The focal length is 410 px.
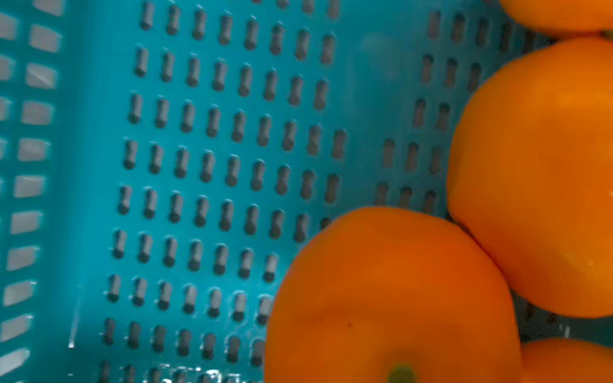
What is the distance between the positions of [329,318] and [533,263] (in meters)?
0.060

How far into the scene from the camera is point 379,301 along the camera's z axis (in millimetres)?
102

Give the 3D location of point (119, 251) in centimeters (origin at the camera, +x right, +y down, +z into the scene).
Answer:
(-6.9, 2.1, 16.6)

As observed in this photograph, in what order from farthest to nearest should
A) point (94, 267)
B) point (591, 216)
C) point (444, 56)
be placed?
1. point (94, 267)
2. point (444, 56)
3. point (591, 216)

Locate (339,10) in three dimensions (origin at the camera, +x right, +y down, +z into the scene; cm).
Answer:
(1.3, -6.2, 14.7)

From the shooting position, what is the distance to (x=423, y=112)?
0.148 meters

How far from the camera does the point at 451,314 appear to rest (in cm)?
10.0

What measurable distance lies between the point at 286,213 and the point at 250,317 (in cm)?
4.0

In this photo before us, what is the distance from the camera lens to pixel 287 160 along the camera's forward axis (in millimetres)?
154

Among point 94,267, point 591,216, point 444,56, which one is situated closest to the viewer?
point 591,216

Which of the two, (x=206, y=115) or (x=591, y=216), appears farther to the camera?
(x=206, y=115)

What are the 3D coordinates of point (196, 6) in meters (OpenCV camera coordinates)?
(-0.038, -0.062, 0.151)

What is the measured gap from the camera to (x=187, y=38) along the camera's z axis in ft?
0.500

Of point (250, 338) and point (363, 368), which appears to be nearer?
point (363, 368)

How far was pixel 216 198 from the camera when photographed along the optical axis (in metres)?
0.158

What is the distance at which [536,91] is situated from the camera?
0.099 meters

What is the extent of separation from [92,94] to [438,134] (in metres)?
0.126

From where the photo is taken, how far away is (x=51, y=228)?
0.521 feet

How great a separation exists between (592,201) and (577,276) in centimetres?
2.0

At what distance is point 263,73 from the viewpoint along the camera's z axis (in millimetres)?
152

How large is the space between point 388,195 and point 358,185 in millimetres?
12

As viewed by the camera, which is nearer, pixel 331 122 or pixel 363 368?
pixel 363 368
